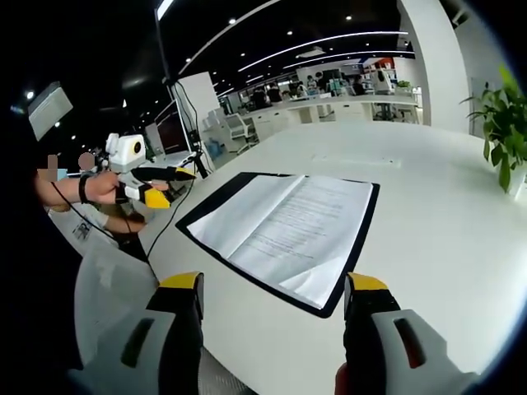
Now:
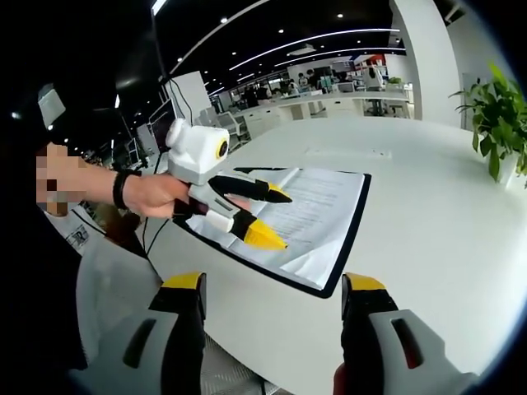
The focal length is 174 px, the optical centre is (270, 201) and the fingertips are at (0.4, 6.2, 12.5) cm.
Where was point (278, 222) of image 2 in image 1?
[280, 234]
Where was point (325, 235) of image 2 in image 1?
[328, 250]
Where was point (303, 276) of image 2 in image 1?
[303, 295]
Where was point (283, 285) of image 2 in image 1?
[283, 301]
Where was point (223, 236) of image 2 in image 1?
[224, 245]
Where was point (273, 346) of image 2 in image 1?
[269, 361]
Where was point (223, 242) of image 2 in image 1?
[223, 252]
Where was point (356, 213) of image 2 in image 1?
[362, 226]
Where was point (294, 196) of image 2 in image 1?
[298, 206]
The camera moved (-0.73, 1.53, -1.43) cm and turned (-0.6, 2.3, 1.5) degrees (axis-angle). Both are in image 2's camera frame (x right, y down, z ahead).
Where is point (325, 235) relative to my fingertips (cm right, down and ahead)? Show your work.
Same point in image 1: (328, 250)
Lens distortion: too large to triangulate
Estimated depth ≈ 26.8 cm
Right of the camera ≈ 8.8 cm
Down from the camera ≈ 5.6 cm
Offset = (right, down, depth) - fingertips = (8.8, 5.6, 26.8) - (0.4, 6.2, 12.5) = (8.4, -0.6, 14.3) cm
Between the fingers? no
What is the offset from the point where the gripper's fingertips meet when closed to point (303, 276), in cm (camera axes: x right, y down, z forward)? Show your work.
Same point in image 1: (303, 295)
Lens distortion: too large to triangulate
Estimated depth ≈ 21.3 cm
Right of the camera ≈ 4.4 cm
Down from the camera ≈ 10.1 cm
Offset = (right, down, depth) - fingertips = (4.4, 10.1, 21.3) - (0.4, 6.2, 12.5) = (4.0, 3.9, 8.8) cm
Between the fingers? no
